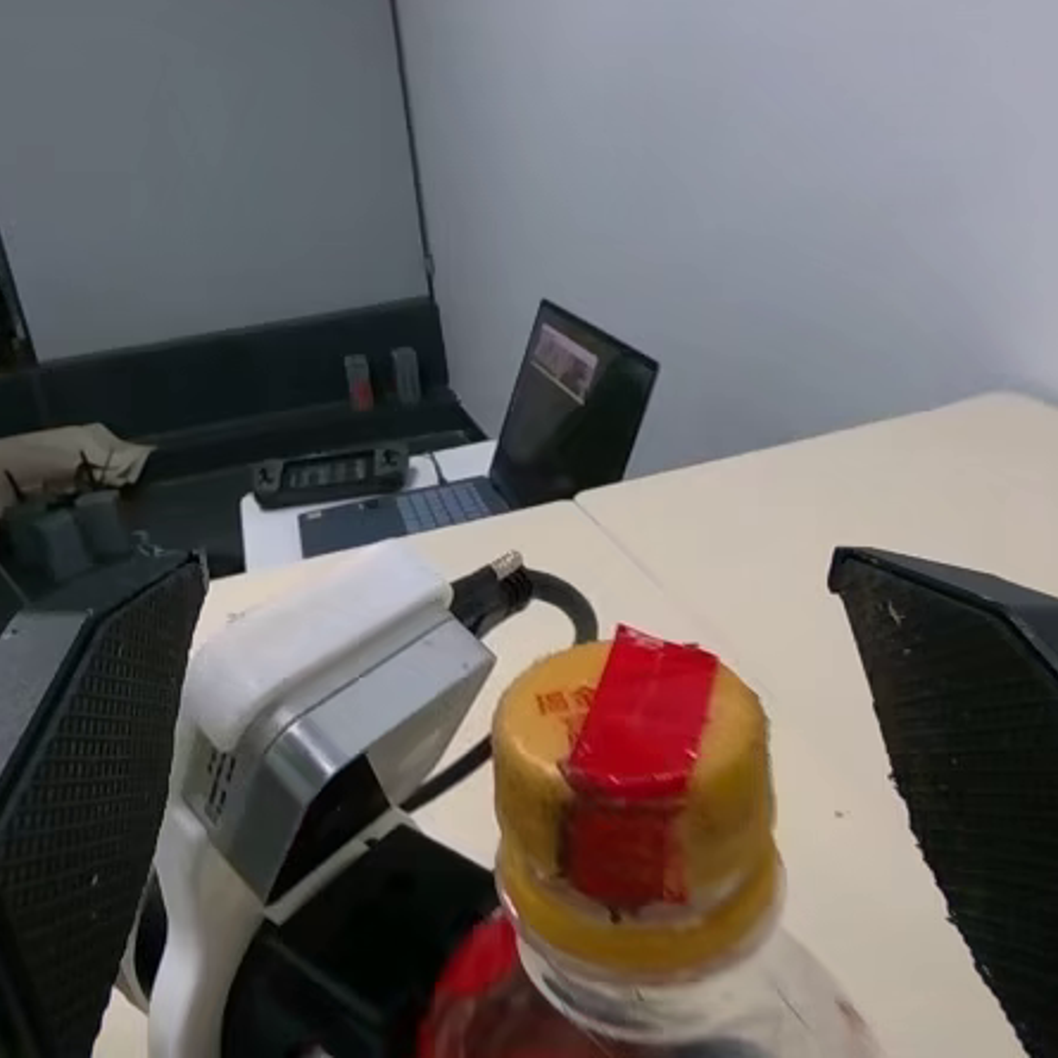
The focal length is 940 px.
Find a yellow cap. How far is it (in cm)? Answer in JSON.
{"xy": [574, 830], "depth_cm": 8.6}
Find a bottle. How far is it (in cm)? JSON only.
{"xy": [633, 945], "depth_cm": 8.9}
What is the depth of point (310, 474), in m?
1.105
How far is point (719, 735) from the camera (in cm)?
8.9
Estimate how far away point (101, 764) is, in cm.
7.4
